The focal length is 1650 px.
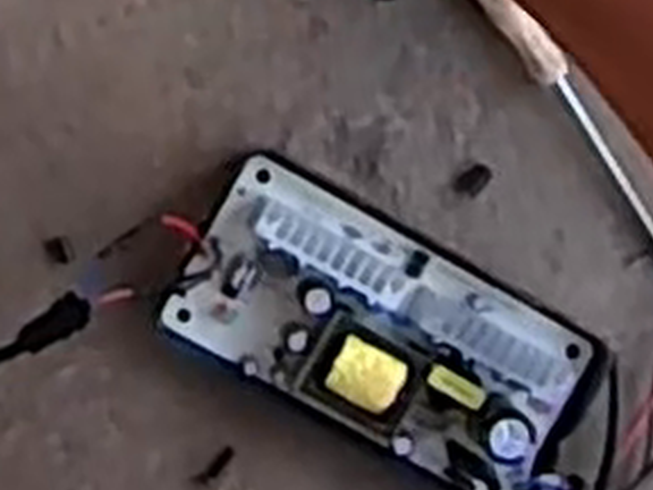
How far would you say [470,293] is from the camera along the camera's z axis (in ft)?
2.198

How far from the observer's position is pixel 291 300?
0.660 metres

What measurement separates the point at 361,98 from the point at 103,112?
105 mm

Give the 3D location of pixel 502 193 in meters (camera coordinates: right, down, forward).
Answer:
(0.073, -0.021, 0.685)

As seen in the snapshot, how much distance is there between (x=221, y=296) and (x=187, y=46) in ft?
0.333

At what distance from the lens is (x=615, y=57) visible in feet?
1.029

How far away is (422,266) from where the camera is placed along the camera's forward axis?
2.201 feet

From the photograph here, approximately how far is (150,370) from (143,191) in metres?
0.072

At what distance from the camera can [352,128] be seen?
676mm

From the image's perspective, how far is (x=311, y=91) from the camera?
67.3cm

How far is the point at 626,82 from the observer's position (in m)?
0.318

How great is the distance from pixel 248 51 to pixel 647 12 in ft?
1.236

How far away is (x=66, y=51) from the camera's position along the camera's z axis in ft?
2.172

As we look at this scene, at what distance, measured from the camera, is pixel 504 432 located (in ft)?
2.104

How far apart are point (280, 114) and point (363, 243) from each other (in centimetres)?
6.2

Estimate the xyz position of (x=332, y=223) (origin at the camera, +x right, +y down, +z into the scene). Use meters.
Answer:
(0.002, -0.009, 0.665)

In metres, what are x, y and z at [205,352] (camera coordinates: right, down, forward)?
(-0.049, 0.043, 0.661)
